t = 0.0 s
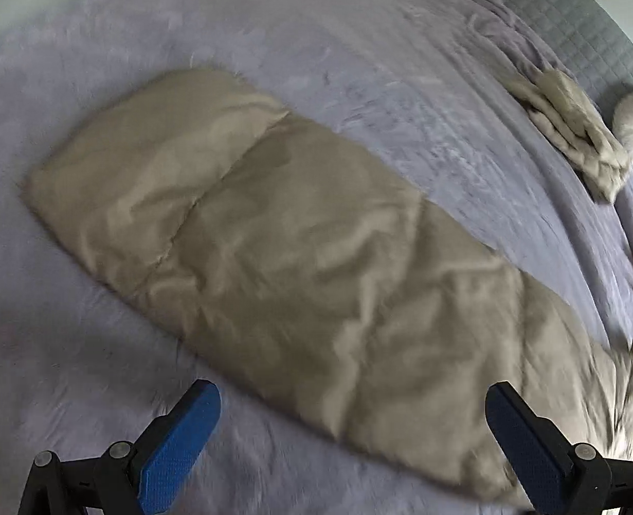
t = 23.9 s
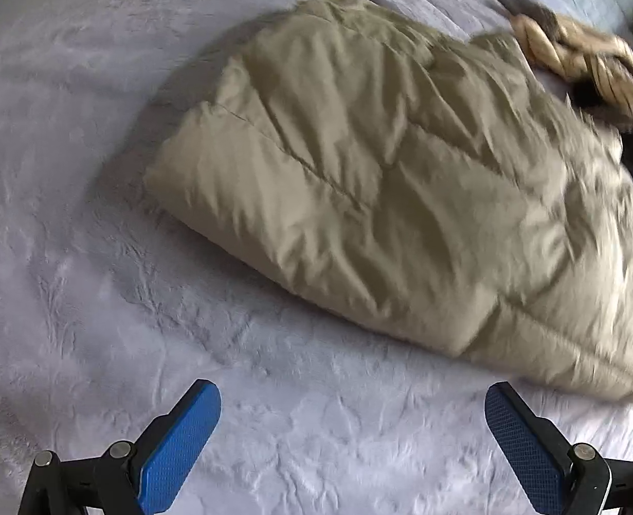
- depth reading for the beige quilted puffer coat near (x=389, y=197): 15.8 centimeters
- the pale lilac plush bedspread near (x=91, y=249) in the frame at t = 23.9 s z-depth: 14.9 centimeters
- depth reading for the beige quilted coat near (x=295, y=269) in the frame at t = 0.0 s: 13.9 centimeters
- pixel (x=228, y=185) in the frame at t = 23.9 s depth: 13.8 centimeters
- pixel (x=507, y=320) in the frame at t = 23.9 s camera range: 15.5 centimeters
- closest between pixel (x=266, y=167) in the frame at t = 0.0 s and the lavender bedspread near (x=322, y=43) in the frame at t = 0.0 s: Pixel (x=266, y=167) in the frame at t = 0.0 s
